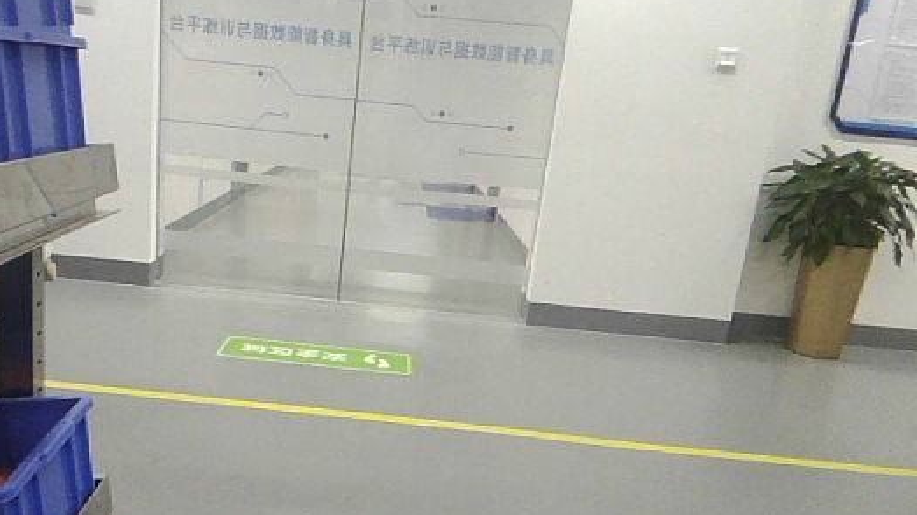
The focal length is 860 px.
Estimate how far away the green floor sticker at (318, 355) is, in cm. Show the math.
Physical size: about 76.3 cm
Opposite edges: (222, 345), (412, 365)
Size in the image = sqrt((412 - 222)^2 + (365 - 345)^2) = 191 px
Depth = focal length * physical size / size in the image = 860 * 76.3 / 191 = 343.5 cm
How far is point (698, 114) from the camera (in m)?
3.878
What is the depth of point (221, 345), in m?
3.434
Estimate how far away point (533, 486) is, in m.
2.414
